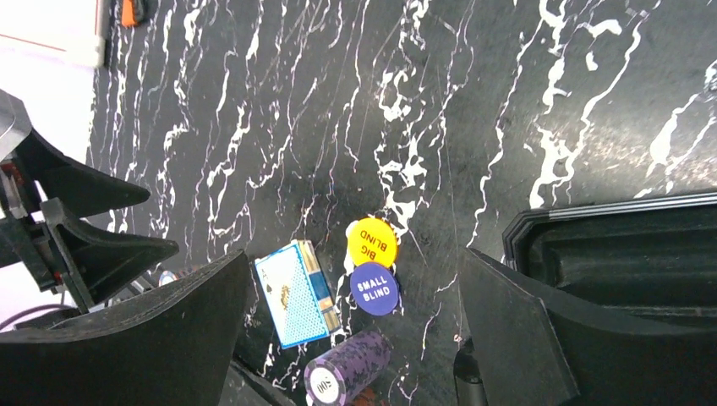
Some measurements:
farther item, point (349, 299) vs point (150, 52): point (150, 52)
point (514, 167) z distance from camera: 25.7cm
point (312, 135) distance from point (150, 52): 32.7cm
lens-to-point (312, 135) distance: 35.6cm
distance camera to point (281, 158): 38.0cm
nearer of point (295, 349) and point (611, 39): point (611, 39)
